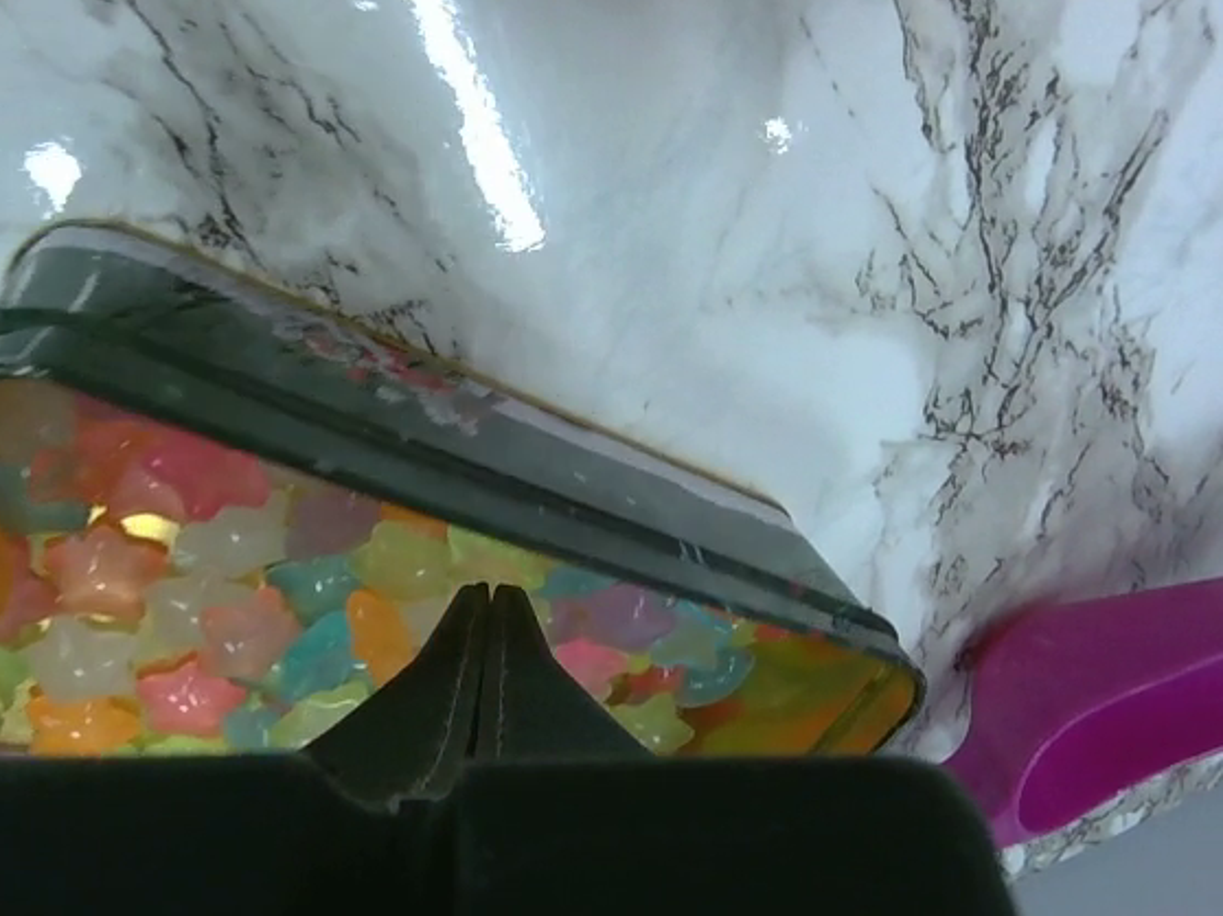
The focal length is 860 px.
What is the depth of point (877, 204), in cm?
16.6
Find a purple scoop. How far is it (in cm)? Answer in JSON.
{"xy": [1094, 693], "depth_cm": 20.6}
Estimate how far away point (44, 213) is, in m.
0.132
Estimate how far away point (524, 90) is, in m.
0.139
